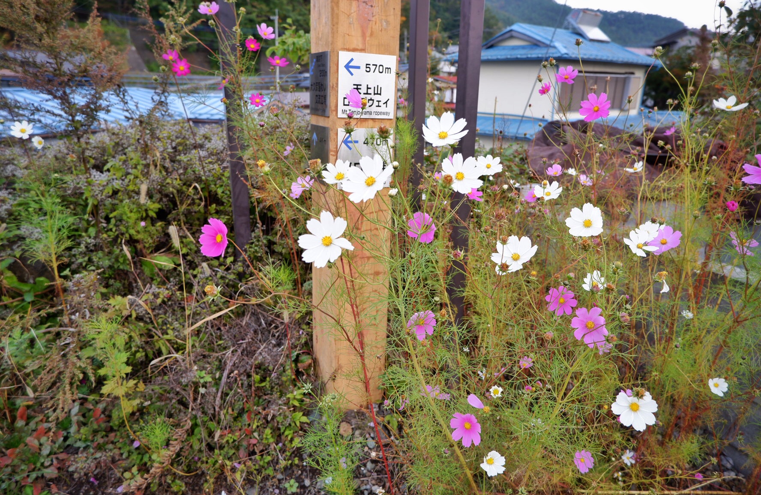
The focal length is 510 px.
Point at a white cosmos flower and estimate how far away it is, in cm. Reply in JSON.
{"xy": [323, 240], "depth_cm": 79.9}
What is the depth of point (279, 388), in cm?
110.4
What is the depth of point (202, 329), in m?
1.161
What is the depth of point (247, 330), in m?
1.154
